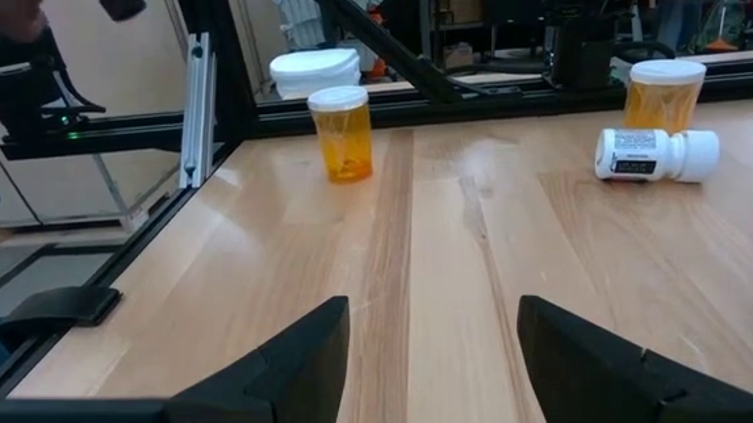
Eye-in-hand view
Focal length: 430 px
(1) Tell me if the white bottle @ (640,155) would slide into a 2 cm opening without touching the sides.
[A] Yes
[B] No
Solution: [B]
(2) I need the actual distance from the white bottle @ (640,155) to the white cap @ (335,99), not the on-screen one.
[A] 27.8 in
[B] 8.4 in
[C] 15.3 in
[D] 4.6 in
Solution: [B]
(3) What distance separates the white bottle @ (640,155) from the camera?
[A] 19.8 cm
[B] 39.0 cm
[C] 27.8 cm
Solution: [C]
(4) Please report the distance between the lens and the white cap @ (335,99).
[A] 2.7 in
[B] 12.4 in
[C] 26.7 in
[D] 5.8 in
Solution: [B]
